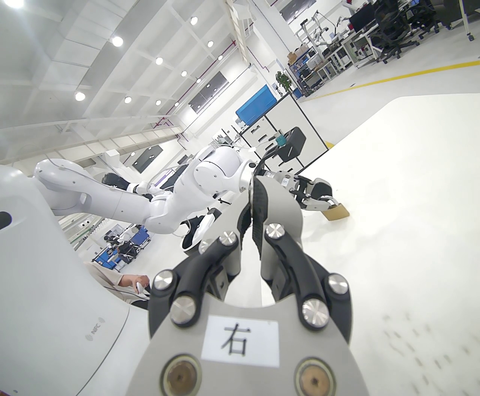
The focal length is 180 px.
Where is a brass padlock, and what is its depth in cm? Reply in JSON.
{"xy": [337, 212], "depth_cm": 34.8}
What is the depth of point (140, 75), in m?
3.969
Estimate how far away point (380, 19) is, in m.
2.786
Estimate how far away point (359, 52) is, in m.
3.701
